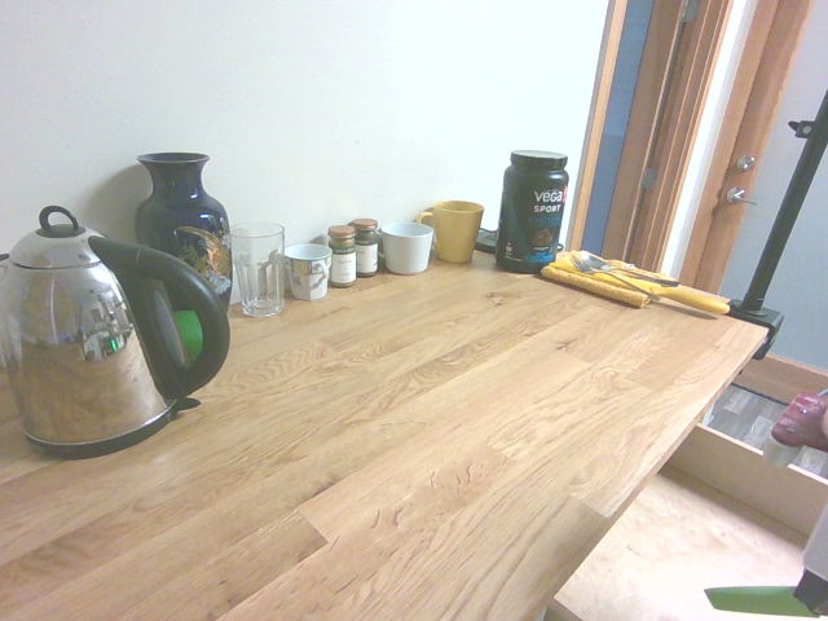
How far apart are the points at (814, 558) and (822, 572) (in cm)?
1.1
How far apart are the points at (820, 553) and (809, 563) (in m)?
0.013
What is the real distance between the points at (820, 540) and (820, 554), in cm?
1.1
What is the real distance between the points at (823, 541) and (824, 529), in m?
0.009
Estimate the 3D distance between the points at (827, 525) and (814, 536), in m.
0.014
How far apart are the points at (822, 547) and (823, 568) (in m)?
0.016
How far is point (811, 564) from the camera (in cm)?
37.7
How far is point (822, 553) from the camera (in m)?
0.371
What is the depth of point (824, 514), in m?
0.369
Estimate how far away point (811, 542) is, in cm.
37.6
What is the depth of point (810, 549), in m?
0.376
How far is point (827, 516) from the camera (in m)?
0.367
